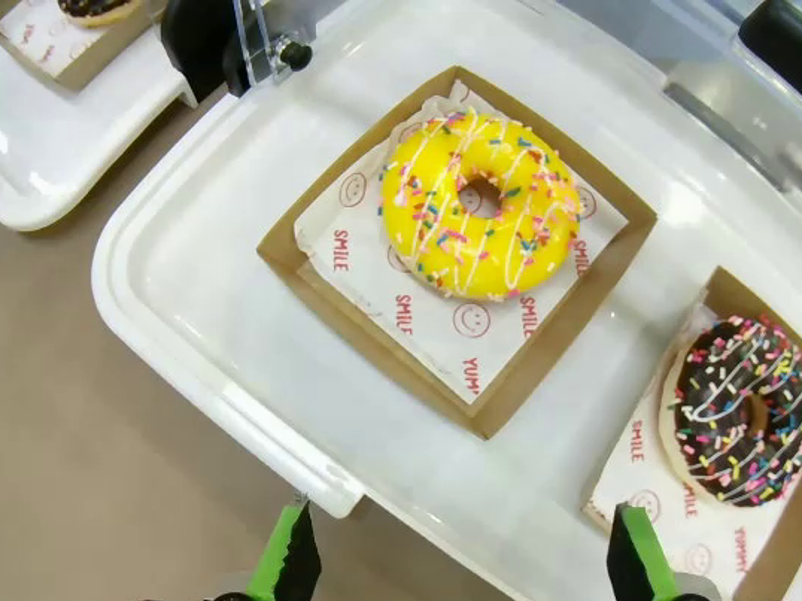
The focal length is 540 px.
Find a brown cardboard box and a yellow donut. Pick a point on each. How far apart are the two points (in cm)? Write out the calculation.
Brown cardboard box: pixel (541, 351), depth ≈ 24.4 cm
Yellow donut: pixel (471, 257), depth ≈ 22.7 cm
Gap across the image ≈ 5.2 cm
Depth gap = 24.4 - 22.7 = 1.7 cm
Distance = sqrt(gap across the image^2 + depth gap^2) = sqrt(5.2^2 + 1.7^2) = 5.5 cm
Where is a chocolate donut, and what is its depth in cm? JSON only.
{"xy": [740, 401], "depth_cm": 22.4}
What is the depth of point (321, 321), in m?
0.25
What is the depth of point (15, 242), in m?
0.24
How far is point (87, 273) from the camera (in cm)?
24.5
